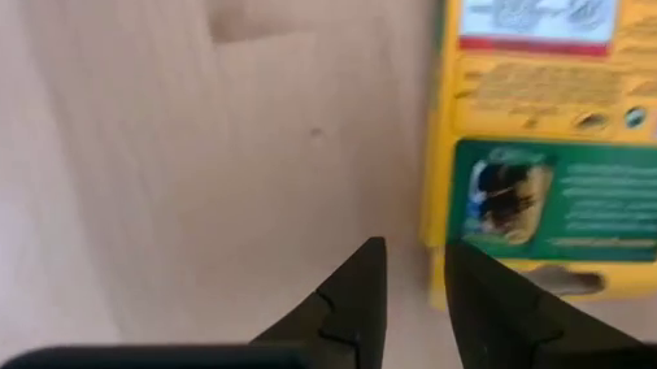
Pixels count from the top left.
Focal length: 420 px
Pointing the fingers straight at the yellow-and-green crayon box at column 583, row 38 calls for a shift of 1.5 in right and 2.1 in up.
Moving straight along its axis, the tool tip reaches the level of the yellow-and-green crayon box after 0.5 in.
